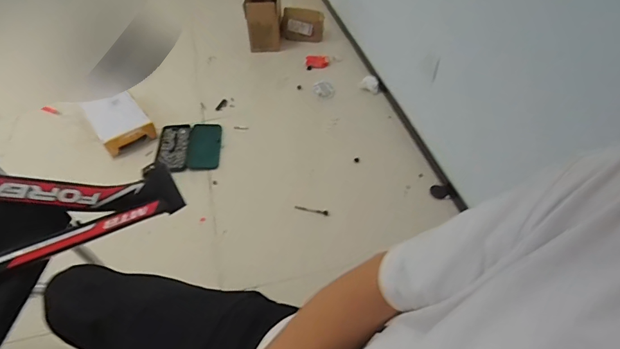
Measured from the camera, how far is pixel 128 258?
1160 mm

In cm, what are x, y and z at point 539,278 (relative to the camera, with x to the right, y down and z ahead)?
(14.0, 6.4, 25.4)

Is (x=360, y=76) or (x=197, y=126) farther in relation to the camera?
(x=360, y=76)

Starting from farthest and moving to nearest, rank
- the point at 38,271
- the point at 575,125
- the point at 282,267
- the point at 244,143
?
the point at 244,143
the point at 282,267
the point at 575,125
the point at 38,271

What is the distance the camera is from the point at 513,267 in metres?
0.272

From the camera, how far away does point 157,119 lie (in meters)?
1.578

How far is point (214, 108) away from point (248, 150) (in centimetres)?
29.4

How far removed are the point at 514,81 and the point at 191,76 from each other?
4.413 feet

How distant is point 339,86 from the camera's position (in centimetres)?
181.1

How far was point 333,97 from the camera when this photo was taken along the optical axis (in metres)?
1.776

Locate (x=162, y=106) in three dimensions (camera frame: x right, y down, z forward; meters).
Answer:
(-0.597, -0.276, 1.597)

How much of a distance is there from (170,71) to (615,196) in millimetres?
1736

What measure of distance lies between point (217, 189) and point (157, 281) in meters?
0.803

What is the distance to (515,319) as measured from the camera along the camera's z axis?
254mm

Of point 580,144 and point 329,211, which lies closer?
point 580,144

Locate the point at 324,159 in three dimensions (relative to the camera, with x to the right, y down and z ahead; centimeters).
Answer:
(5.4, -5.5, 149.6)

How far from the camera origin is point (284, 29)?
192.4 centimetres

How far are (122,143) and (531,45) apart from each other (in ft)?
4.470

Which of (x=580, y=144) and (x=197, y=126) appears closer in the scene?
(x=580, y=144)

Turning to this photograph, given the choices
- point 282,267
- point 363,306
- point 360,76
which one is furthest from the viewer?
point 360,76

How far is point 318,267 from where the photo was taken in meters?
1.252

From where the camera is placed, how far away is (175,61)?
1747 mm

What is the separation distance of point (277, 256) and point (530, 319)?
1.062 metres
